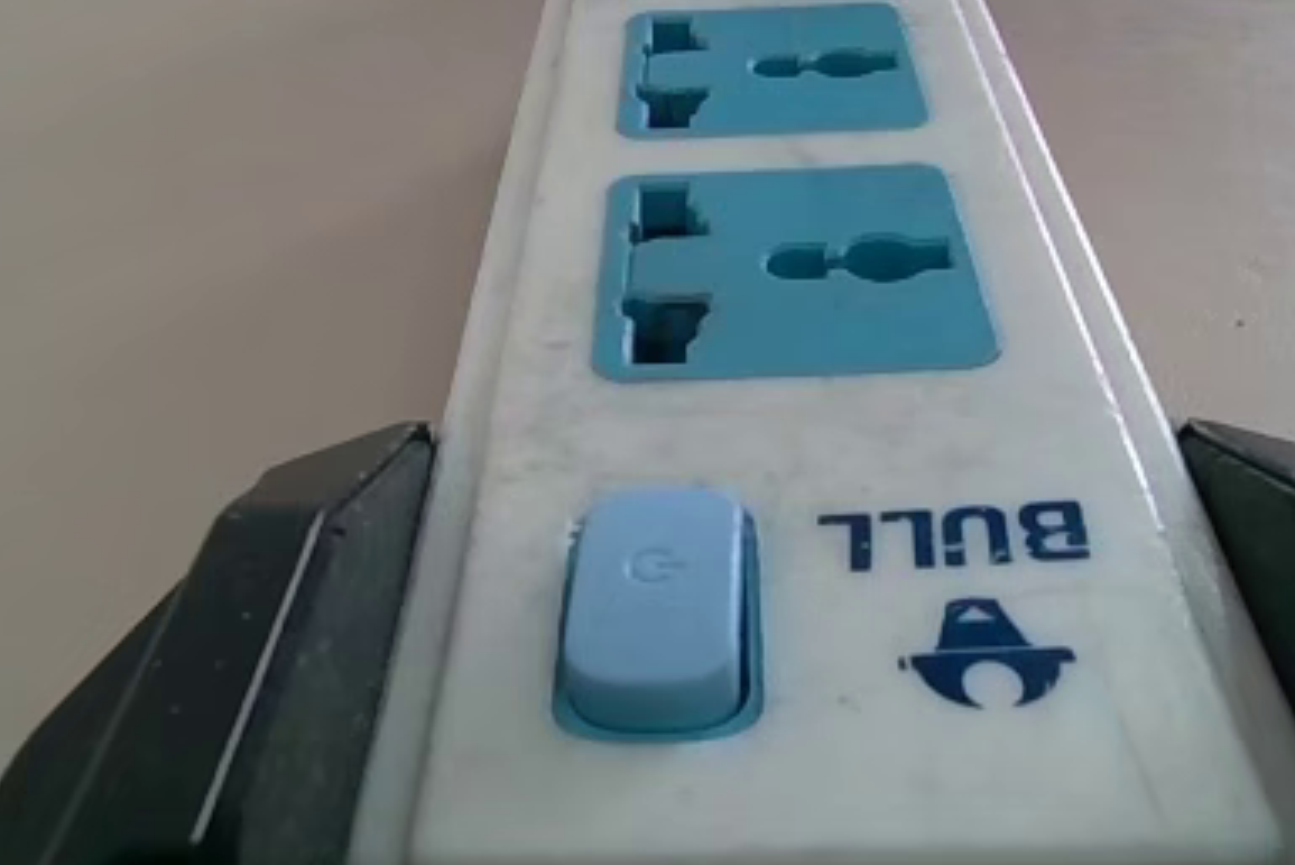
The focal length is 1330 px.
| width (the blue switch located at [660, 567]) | 1.2 centimetres |
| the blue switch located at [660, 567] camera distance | 8.2 centimetres |
